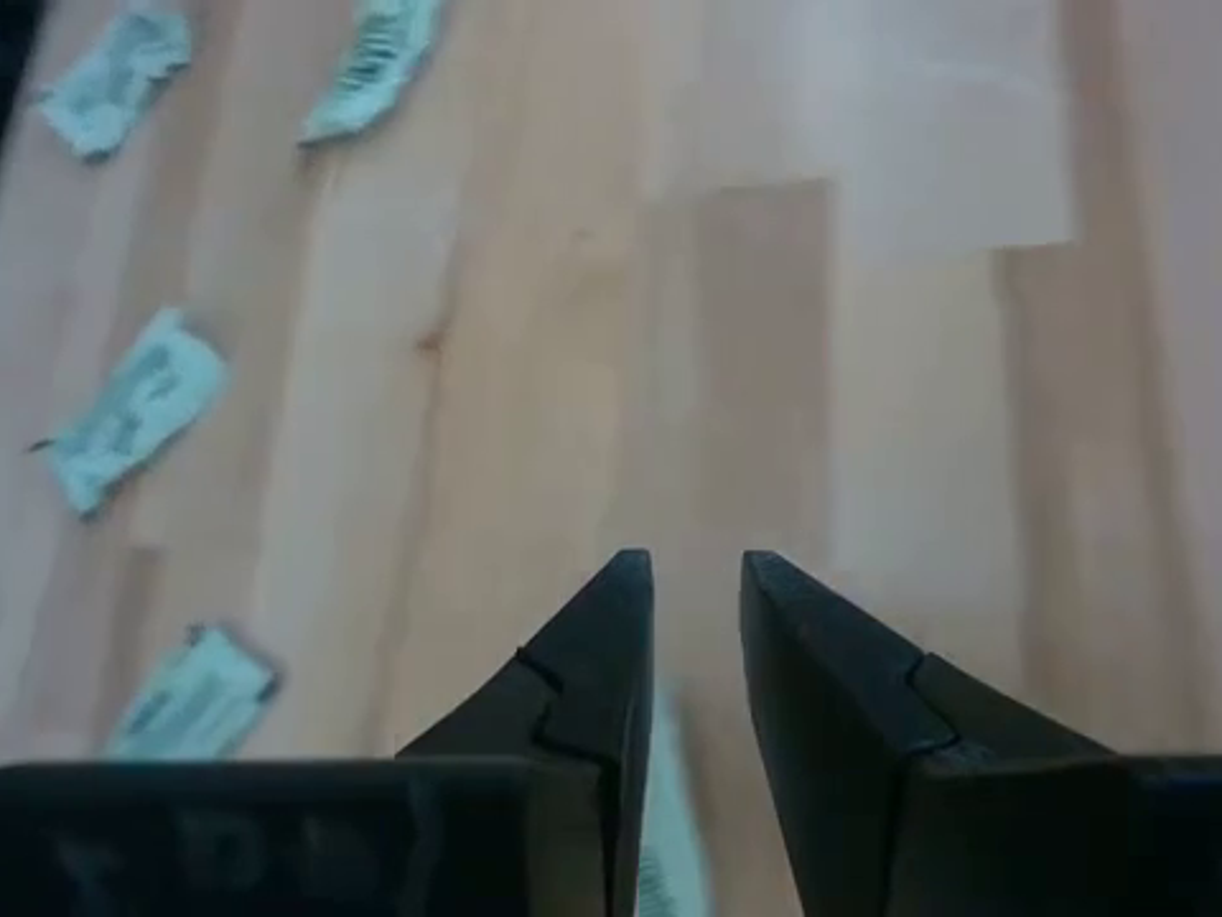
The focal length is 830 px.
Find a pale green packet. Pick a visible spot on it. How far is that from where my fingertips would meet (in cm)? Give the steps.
Where the fingertips would meet: at (714, 595), depth ~ 10.9 cm
Pale green packet: at (166, 380), depth ~ 21.2 cm
Forward = object depth - fingertip depth = 21.2 - 10.9 = 10.3 cm
Right of the fingertips ~ -13.1 cm
Down from the fingertips ~ -3.7 cm
Distance = sqrt(forward**2 + right**2 + down**2) = sqrt(10.3**2 + (-13.1)**2 + (-3.7)**2) = 17.1 cm
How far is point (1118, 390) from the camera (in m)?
0.14
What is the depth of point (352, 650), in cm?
17.9
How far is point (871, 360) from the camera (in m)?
0.15
